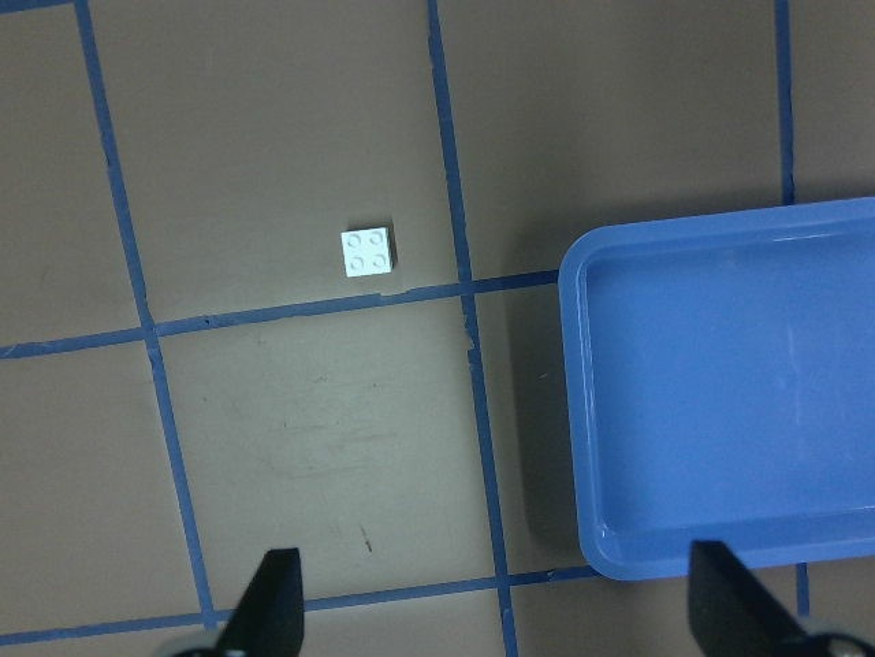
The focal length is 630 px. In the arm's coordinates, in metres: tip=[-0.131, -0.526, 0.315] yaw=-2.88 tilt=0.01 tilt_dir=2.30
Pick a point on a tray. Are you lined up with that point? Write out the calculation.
Tray: at (725, 397)
Where the gripper would land: (458, 354)
Gap right in the image ≈ 0.203 m
Gap up in the image ≈ -0.037 m
Image right, in the arm's axes = (cos(yaw), sin(yaw)) = (cos(-2.88), sin(-2.88)) = (-0.966, -0.259)
Image up, in the arm's axes = (-sin(yaw), cos(yaw)) = (0.259, -0.966)
Move = gap right × image right + gap up × image up = 0.203 × (-0.966, -0.259) + (-0.037) × (0.259, -0.966) = (-0.206, -0.017) m
Target = tip + move = (-0.131, -0.526) + (-0.206, -0.017) = (-0.337, -0.543) m
Distance to move = √((-0.206)² + (-0.017)²) = 0.207 m
Lined up (within 0.02 m)? 0.207 ≥ 0.02, so no
